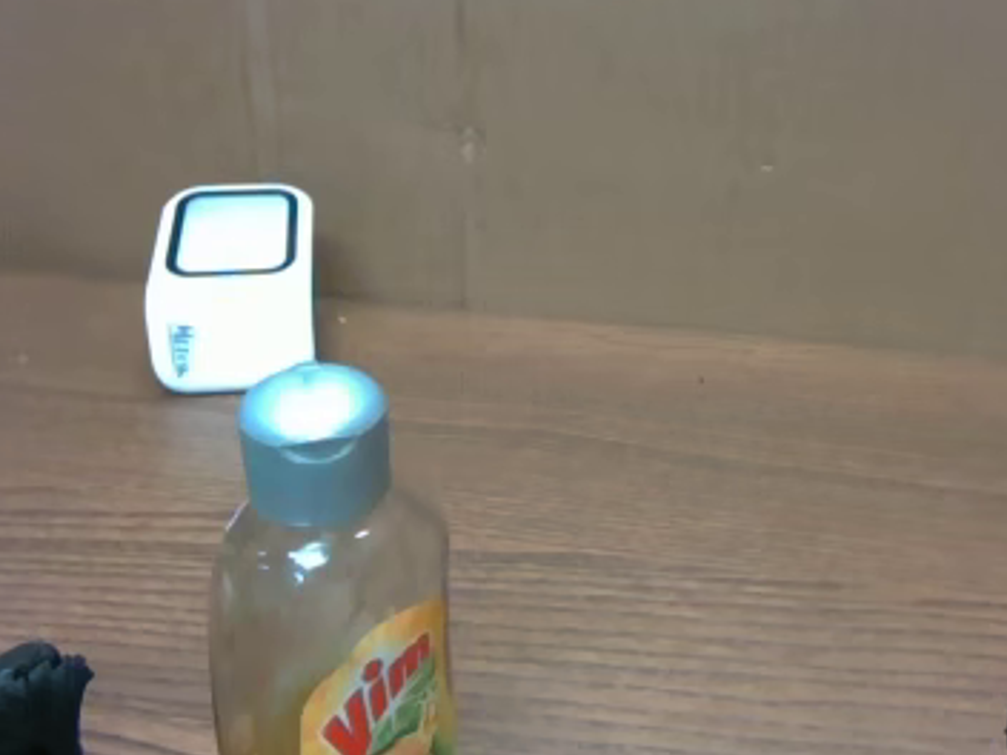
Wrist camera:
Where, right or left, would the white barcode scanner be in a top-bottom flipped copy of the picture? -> Left.
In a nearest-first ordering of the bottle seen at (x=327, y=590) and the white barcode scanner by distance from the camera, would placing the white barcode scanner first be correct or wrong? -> Wrong.
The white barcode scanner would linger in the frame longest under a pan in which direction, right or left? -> Left.
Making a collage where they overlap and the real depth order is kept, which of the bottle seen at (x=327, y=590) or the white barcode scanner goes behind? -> The white barcode scanner.
